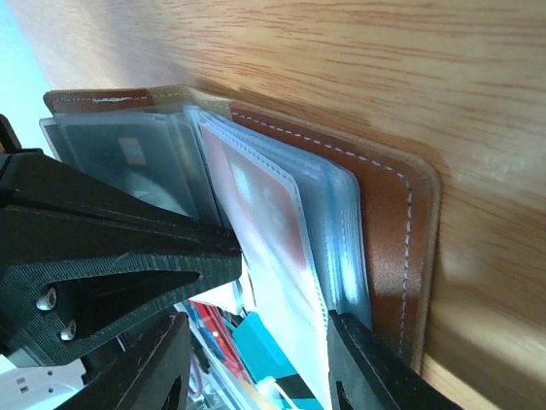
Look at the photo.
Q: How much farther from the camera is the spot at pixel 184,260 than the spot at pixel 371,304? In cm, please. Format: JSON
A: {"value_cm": 3.5}
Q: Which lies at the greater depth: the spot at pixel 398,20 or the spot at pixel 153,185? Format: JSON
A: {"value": "spot at pixel 153,185"}
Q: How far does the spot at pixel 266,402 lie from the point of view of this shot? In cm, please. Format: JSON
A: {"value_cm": 29.0}
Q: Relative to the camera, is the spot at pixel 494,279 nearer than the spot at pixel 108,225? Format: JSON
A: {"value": true}
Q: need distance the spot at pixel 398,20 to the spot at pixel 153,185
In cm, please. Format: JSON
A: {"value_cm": 10.6}
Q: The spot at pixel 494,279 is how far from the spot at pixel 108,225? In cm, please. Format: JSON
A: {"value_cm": 10.1}
